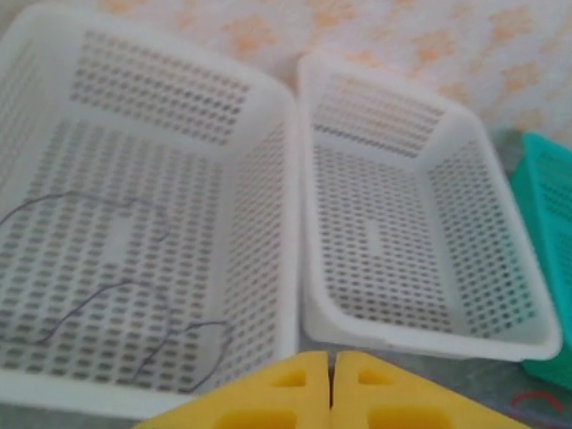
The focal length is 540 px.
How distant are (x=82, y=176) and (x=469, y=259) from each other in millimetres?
425

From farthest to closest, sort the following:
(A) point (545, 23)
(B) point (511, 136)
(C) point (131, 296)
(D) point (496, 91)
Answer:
(B) point (511, 136)
(D) point (496, 91)
(A) point (545, 23)
(C) point (131, 296)

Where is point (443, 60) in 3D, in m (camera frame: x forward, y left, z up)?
(0.649, -0.198, 0.193)

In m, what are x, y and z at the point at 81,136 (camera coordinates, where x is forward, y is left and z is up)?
(0.541, 0.203, 0.078)

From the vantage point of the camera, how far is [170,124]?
22.64 inches

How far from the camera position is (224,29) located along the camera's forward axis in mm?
589

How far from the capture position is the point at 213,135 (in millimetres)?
587

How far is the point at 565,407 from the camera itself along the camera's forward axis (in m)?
0.595

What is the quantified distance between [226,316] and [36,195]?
0.200 metres

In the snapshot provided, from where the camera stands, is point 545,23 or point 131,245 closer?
point 131,245

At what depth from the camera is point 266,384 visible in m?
0.080

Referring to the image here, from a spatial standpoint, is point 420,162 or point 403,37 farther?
point 420,162

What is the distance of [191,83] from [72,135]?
126 millimetres

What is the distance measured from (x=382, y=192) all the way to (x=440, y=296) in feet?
0.482

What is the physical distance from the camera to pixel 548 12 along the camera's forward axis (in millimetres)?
600

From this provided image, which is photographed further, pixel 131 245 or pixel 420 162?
pixel 420 162

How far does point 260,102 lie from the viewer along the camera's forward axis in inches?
21.94

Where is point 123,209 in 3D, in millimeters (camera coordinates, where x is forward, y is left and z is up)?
(512, 151, 6)

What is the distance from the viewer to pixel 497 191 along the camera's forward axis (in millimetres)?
610

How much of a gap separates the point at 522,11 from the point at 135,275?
51.4 centimetres

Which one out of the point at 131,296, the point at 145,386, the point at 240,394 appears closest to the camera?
the point at 240,394

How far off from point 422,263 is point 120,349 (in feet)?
1.149

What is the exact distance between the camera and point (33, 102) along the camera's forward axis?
0.504 metres
